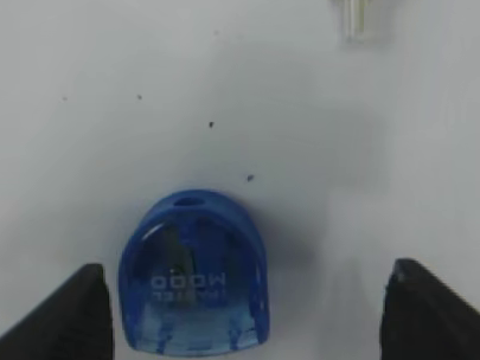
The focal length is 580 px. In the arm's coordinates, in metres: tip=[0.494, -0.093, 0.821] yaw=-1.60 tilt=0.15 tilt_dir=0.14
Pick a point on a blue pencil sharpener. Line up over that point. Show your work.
Blue pencil sharpener: pixel (197, 278)
Going straight down, the gripper lands at: (245, 241)
Offset right in the image ≈ -0.011 m
Offset up in the image ≈ -0.008 m
Image right, in the arm's axes = (cos(yaw), sin(yaw)) = (cos(-1.60), sin(-1.60)) = (-0.029, -1.000)
Image up, in the arm's axes = (-sin(yaw), cos(yaw)) = (1.000, -0.029)
Move = offset right × image right + offset up × image up = -0.011 × (-0.029, -1.000) + (-0.008) × (1.000, -0.029) = (-0.008, 0.011) m
New position = tip + move = (0.494, -0.093) + (-0.008, 0.011) = (0.486, -0.082) m
Length of the move = √((-0.008)² + 0.011²) = 0.014 m
Lined up before moving (within 0.02 m)? 0.014 < 0.02, so yes
